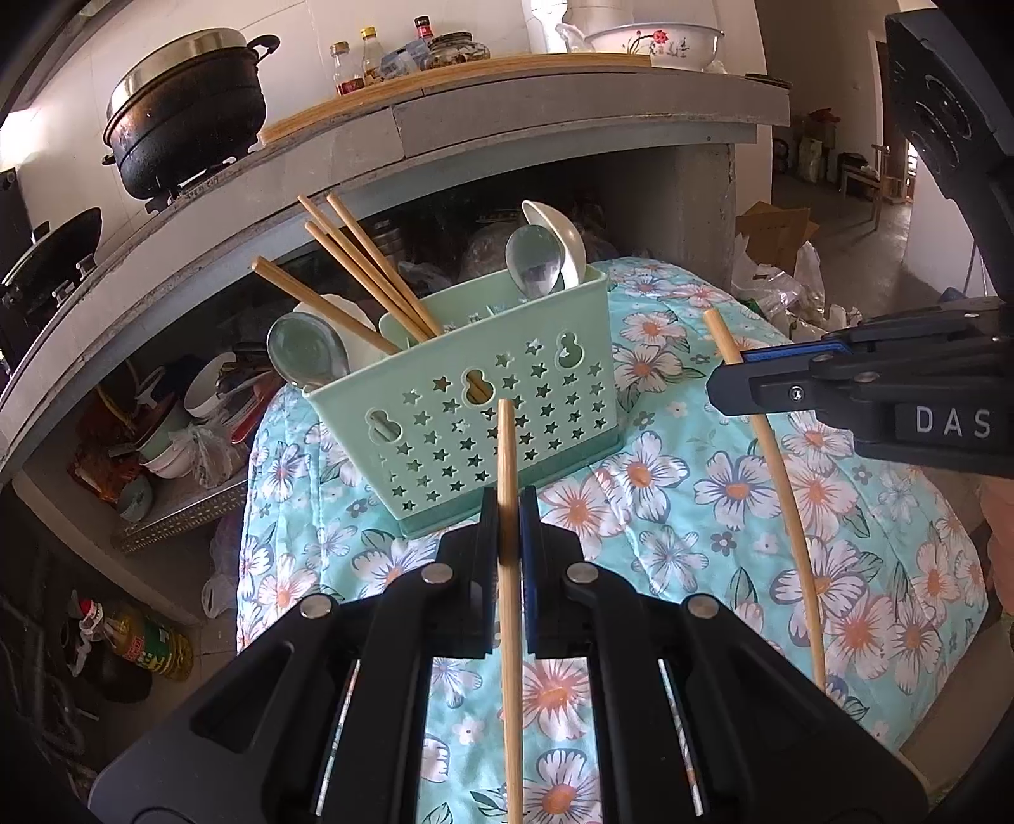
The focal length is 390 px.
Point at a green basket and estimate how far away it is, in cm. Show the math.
Position in the image: (403, 416)
Edges: (346, 451), (610, 336)
Apparent span = √((610 - 346)² + (451 - 336)²) = 288 px
Real span ≈ 17.5 cm
Depth = focal length × real span / apparent span = 390 × 17.5 / 288 = 23.7 cm
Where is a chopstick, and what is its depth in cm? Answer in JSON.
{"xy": [293, 287], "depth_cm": 13.9}
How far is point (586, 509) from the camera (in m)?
0.258
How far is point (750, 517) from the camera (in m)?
0.222
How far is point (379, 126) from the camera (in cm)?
27.5
